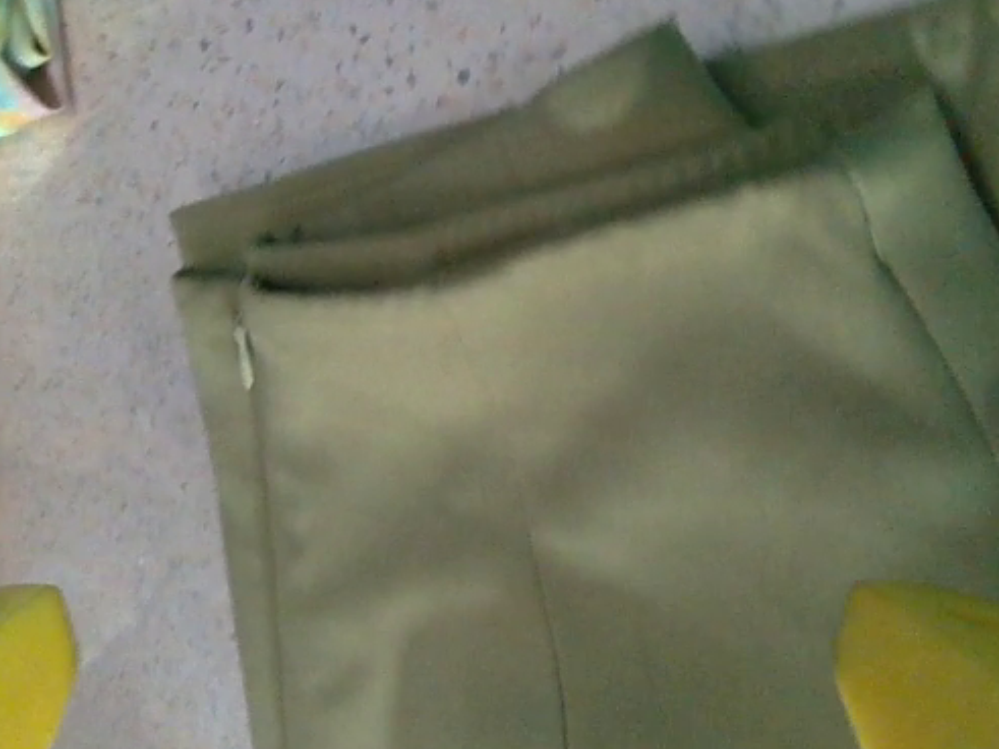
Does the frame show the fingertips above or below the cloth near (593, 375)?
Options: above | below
below

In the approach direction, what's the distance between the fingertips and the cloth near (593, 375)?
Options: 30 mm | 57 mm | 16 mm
57 mm

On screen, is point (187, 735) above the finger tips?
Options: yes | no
no

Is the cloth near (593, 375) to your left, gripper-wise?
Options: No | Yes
No

